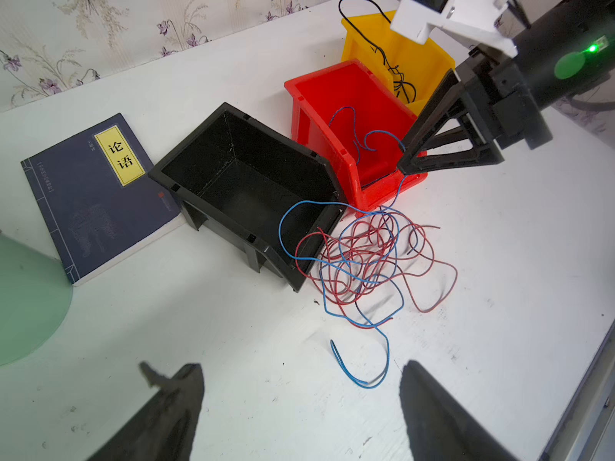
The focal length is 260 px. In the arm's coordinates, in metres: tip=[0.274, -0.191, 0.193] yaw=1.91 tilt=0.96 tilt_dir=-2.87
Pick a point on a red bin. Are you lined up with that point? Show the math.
Red bin: pixel (342, 85)
Spot straight below the gripper: (285, 374)
Offset right in the picture ≈ 0.070 m
Offset up in the picture ≈ 0.345 m
Picture right, in the arm's axes = (cos(yaw), sin(yaw)) = (cos(1.91), sin(1.91)) = (-0.333, 0.943)
Picture up, in the arm's axes = (-sin(yaw), cos(yaw)) = (-0.943, -0.333)
Move = offset right × picture right + offset up × picture up = 0.070 × (-0.333, 0.943) + 0.345 × (-0.943, -0.333) = (-0.349, -0.049) m
New position = tip + move = (0.274, -0.191) + (-0.349, -0.049) = (-0.075, -0.240) m
Length of the move = √((-0.349)² + (-0.049)²) = 0.352 m
Lined up (within 0.02 m)? 0.352 ≥ 0.02, so no
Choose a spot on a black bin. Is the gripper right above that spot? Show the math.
Black bin: pixel (239, 171)
Spot straight below the gripper: (285, 374)
Offset right in the picture ≈ -0.069 m
Offset up in the picture ≈ 0.228 m
Picture right, in the arm's axes = (cos(yaw), sin(yaw)) = (cos(1.91), sin(1.91)) = (-0.333, 0.943)
Picture up, in the arm's axes = (-sin(yaw), cos(yaw)) = (-0.943, -0.333)
Move = offset right × picture right + offset up × picture up = -0.069 × (-0.333, 0.943) + 0.228 × (-0.943, -0.333) = (-0.192, -0.141) m
New position = tip + move = (0.274, -0.191) + (-0.192, -0.141) = (0.082, -0.332) m
Length of the move = √((-0.192)² + (-0.141)²) = 0.238 m
Lined up (within 0.02 m)? 0.238 ≥ 0.02, so no
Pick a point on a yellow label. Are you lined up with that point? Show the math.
Yellow label: pixel (121, 157)
Spot straight below the gripper: (285, 374)
Offset right in the picture ≈ -0.219 m
Offset up in the picture ≈ 0.233 m
Picture right, in the arm's axes = (cos(yaw), sin(yaw)) = (cos(1.91), sin(1.91)) = (-0.333, 0.943)
Picture up, in the arm's axes = (-sin(yaw), cos(yaw)) = (-0.943, -0.333)
Move = offset right × picture right + offset up × picture up = -0.219 × (-0.333, 0.943) + 0.233 × (-0.943, -0.333) = (-0.147, -0.284) m
New position = tip + move = (0.274, -0.191) + (-0.147, -0.284) = (0.127, -0.475) m
Length of the move = √((-0.147)² + (-0.284)²) = 0.320 m
Lined up (within 0.02 m)? 0.320 ≥ 0.02, so no
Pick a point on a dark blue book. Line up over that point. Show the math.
Dark blue book: pixel (106, 208)
Spot straight below the gripper: (285, 374)
Offset right in the picture ≈ -0.216 m
Offset up in the picture ≈ 0.163 m
Picture right, in the arm's axes = (cos(yaw), sin(yaw)) = (cos(1.91), sin(1.91)) = (-0.333, 0.943)
Picture up, in the arm's axes = (-sin(yaw), cos(yaw)) = (-0.943, -0.333)
Move = offset right × picture right + offset up × picture up = -0.216 × (-0.333, 0.943) + 0.163 × (-0.943, -0.333) = (-0.082, -0.258) m
New position = tip + move = (0.274, -0.191) + (-0.082, -0.258) = (0.192, -0.449) m
Length of the move = √((-0.082)² + (-0.258)²) = 0.271 m
Lined up before moving (within 0.02 m)? 0.271 ≥ 0.02, so no
